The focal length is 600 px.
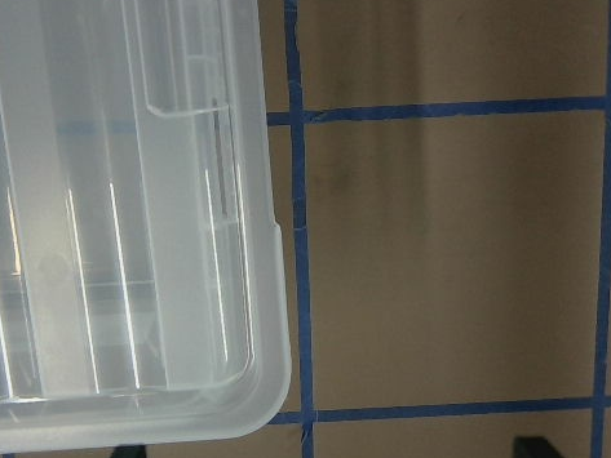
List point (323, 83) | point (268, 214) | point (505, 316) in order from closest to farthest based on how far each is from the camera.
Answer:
point (268, 214) < point (323, 83) < point (505, 316)

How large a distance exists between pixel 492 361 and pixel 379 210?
155 mm

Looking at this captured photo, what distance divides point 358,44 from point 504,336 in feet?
0.835

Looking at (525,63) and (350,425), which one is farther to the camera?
(350,425)

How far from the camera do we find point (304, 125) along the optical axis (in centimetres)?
45.2

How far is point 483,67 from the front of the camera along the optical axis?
0.453 m

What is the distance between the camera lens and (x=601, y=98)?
0.460m

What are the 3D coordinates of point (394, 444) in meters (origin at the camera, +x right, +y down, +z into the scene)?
(0.073, 0.177, 0.494)

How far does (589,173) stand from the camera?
0.469 m

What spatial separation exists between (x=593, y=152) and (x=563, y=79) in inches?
2.39

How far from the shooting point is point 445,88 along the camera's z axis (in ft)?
1.488

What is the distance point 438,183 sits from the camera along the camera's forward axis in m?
0.464

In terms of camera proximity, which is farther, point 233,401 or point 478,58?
point 478,58

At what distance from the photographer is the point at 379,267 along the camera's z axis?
0.471 metres

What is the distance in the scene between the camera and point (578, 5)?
449 millimetres

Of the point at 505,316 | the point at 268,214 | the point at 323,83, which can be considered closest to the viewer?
the point at 268,214

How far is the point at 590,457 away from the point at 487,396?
0.344 feet

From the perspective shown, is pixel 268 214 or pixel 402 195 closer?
pixel 268 214

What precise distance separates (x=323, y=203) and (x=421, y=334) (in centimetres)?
13.2

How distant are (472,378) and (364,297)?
0.111 m

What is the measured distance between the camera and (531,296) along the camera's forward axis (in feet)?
1.577

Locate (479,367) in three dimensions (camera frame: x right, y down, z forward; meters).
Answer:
(0.140, 0.111, 0.488)

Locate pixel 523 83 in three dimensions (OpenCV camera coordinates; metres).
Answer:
(0.162, -0.109, 0.456)
